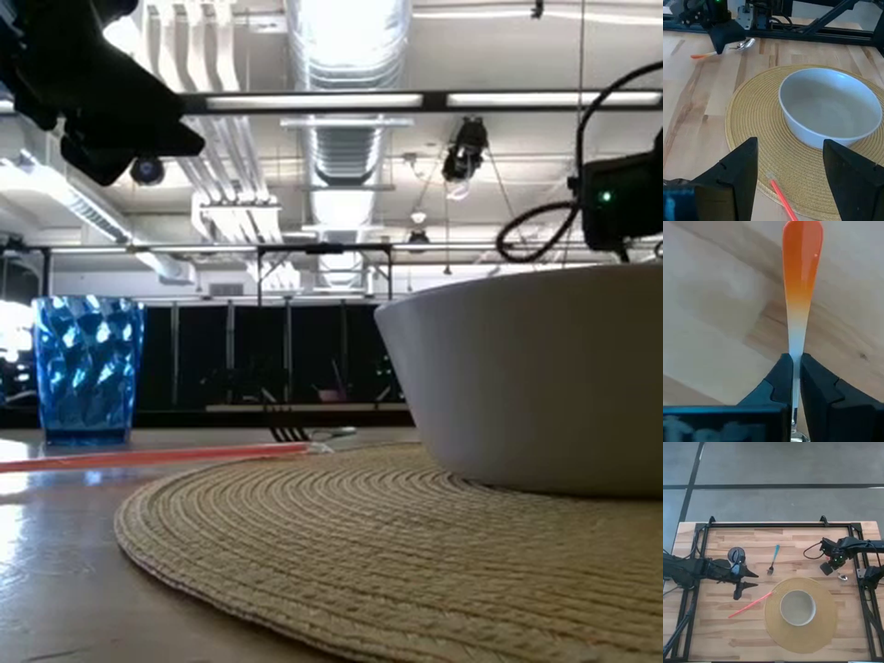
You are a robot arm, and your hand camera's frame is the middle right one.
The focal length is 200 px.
what's the real distance the orange handle seen at (801, 258) to the spot at (865, 416)
In meters, please. Digits only.
Answer: 0.071
which one is more distant the spot at (783, 234) or the spot at (856, 415)
Answer: spot at (783, 234)
closest to cam between the orange handle seen at (801, 258) and the spot at (873, 289)?
Answer: orange handle seen at (801, 258)
how far away is the spot at (850, 371) from the camera in this shot
In meters, please. Digits only.
Answer: 0.128
Who is nearer to the camera, the spot at (751, 372) or the spot at (865, 416)?
Answer: spot at (865, 416)
Work out how far the spot at (717, 294) is from the camera's viewpoint. In meters, please. Digits only.
Answer: 0.113
Roughly how far is the spot at (856, 415) from the spot at (783, 234) in the actual scene, in meters? Digits only.
Answer: 0.078
Tell me how far it is between the spot at (751, 372) and the spot at (717, 294). In meters, please. Digits only.
Answer: 0.052
